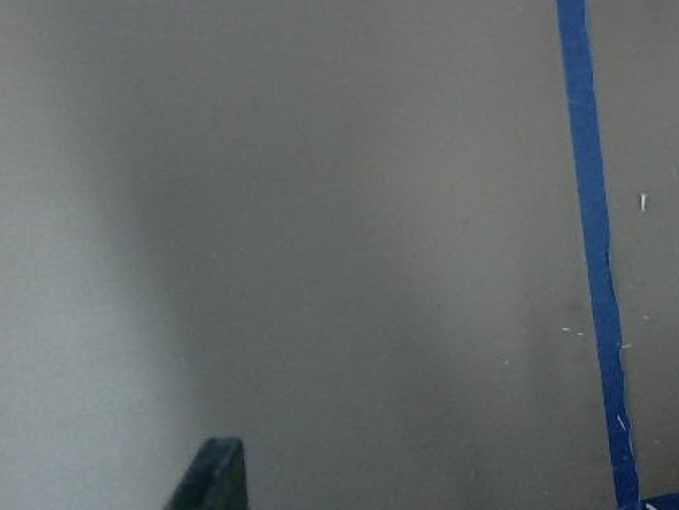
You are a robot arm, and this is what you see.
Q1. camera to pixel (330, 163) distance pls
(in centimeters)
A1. 25.8 centimetres

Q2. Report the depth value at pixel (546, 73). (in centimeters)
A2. 25.1 centimetres

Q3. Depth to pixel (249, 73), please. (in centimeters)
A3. 25.2 centimetres

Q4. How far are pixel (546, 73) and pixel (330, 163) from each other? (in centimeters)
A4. 7.9 centimetres

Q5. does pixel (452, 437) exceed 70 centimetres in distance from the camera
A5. no

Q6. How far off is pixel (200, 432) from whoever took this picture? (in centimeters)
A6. 28.2 centimetres

